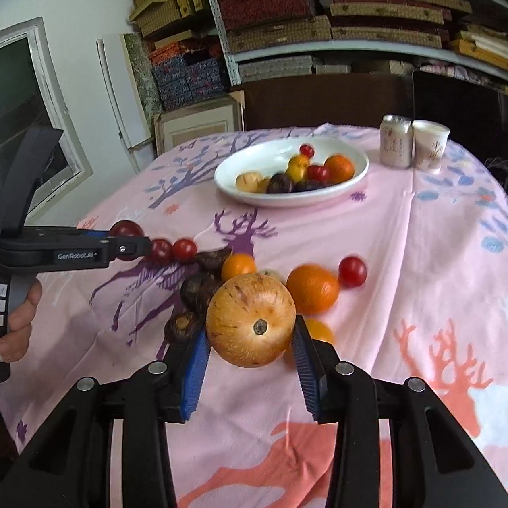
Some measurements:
To grasp the tan round fruit at [251, 312], the gripper must open about 4 centimetres.
The can at [397, 134] sits 33 centimetres from the camera.
Between the tan round fruit at [251, 312] and the red cherry tomato at [352, 270], the one that lies farther from the camera is the red cherry tomato.
The paper cup is at a depth of 29 centimetres.
